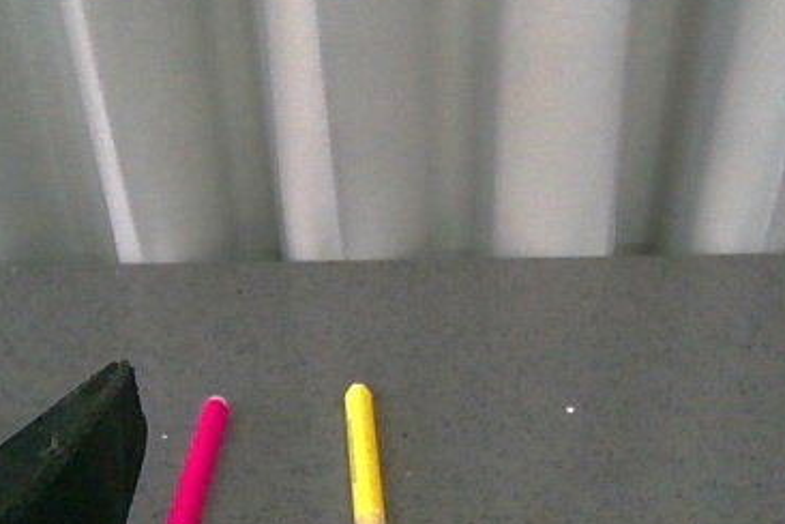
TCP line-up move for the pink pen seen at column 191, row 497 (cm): 12.2 to the left and 28.5 down
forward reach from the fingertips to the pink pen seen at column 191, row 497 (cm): 23.1
